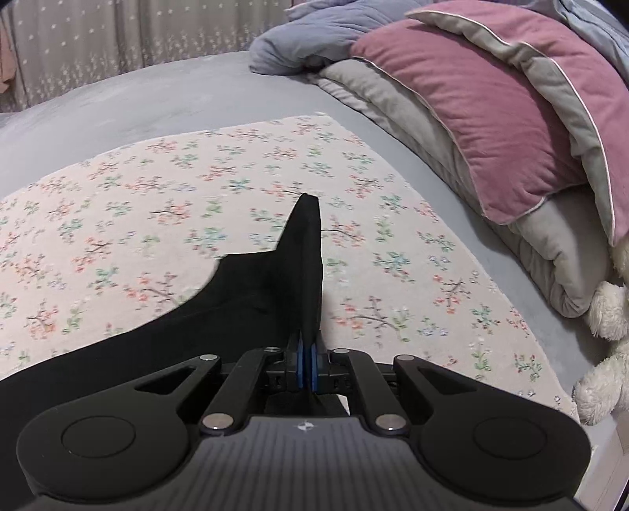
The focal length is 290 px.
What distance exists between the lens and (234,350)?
8.33 inches

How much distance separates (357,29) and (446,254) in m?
0.71

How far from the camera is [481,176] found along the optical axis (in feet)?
1.03

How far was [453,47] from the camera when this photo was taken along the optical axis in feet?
1.11

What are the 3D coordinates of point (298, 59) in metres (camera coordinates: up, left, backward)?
(0.573, 0.023, -0.673)

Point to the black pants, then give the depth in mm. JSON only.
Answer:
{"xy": [251, 298], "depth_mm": 247}

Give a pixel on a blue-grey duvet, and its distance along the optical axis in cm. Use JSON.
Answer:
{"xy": [314, 35], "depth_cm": 60.9}

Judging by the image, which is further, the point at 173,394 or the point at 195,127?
the point at 195,127

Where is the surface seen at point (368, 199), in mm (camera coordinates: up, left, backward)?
(88, -80, -371)

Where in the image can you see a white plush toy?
(607,334)

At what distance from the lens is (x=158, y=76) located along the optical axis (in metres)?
0.74

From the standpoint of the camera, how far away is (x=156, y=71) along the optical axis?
792mm

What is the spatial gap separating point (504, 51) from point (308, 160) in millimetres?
350

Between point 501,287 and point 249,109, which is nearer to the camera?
point 501,287

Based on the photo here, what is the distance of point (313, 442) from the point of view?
0.05 m

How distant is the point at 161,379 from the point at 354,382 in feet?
0.19

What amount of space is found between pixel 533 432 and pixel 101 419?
0.331ft

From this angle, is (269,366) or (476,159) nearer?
(269,366)

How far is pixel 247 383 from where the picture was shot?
78 millimetres

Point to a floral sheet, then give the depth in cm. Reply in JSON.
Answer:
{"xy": [165, 188], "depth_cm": 35.2}

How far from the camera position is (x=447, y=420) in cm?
5.6
